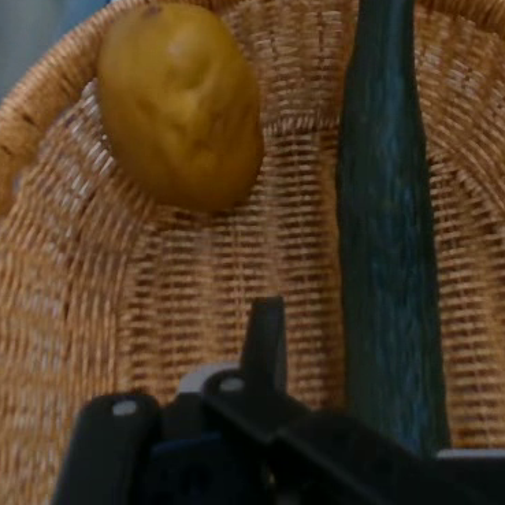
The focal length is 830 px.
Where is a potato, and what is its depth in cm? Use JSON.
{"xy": [179, 106], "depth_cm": 30.7}
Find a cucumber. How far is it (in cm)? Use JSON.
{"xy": [385, 190], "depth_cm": 29.5}
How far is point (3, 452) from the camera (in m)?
0.30
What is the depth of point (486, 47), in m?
0.34
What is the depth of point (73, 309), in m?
0.35
